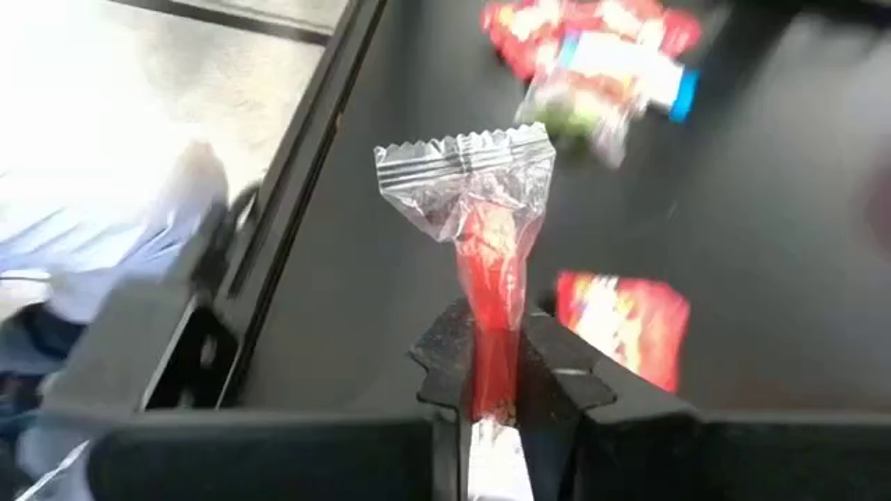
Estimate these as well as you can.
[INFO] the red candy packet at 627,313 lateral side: Right.
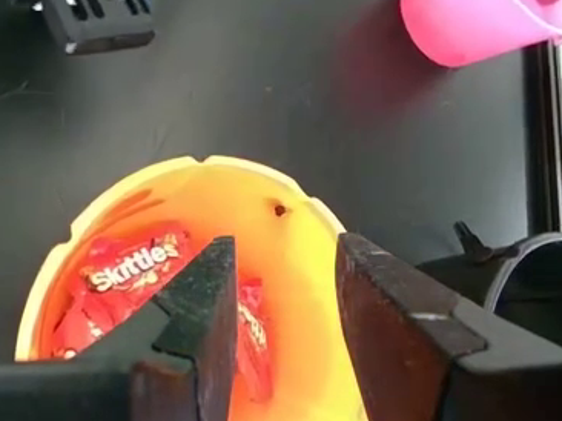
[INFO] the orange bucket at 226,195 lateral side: Left.
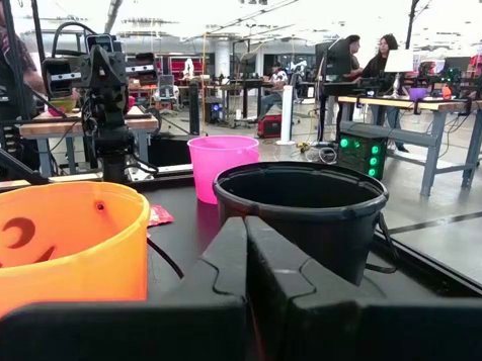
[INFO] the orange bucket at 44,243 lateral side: Left.
